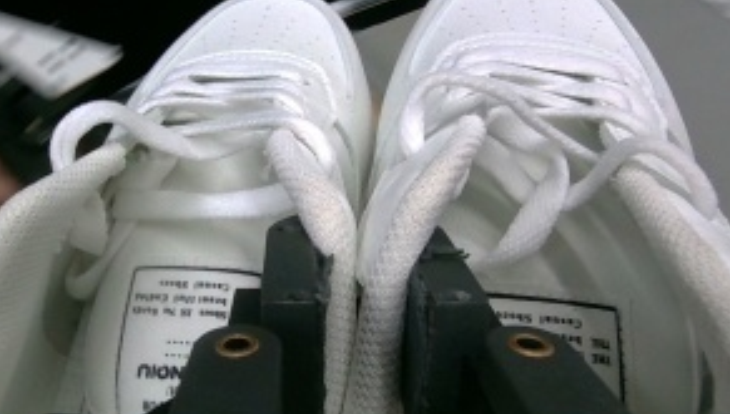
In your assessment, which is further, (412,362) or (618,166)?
(618,166)

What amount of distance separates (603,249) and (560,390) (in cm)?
7.9

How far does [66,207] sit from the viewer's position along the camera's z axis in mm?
101

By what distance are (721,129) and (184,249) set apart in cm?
31.9

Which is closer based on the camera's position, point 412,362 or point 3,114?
point 412,362

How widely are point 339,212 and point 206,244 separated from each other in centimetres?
5.7

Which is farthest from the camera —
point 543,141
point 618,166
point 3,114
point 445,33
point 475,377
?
point 3,114

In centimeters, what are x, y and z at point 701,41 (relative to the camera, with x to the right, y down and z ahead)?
(21.1, -10.4, 37.2)

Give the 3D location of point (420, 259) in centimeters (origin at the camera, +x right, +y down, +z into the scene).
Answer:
(0.9, 0.9, 9.2)

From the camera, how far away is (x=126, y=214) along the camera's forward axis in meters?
0.143

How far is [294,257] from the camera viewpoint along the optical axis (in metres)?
0.089

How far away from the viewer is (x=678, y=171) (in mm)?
115

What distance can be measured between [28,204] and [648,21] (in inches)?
15.86

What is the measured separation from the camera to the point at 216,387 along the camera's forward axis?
0.202ft

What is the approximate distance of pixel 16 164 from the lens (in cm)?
33.3

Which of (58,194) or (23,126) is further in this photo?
(23,126)

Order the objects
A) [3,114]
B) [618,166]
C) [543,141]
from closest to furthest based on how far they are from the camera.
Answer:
[618,166]
[543,141]
[3,114]

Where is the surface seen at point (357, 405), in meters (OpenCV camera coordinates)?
(-0.001, 0.034, 0.092)

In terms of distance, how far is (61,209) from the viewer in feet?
0.325

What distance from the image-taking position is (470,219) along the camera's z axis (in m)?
0.159

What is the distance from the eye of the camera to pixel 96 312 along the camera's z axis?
134 millimetres

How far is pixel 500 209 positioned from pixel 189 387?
115mm

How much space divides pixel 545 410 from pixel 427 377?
2.2 centimetres
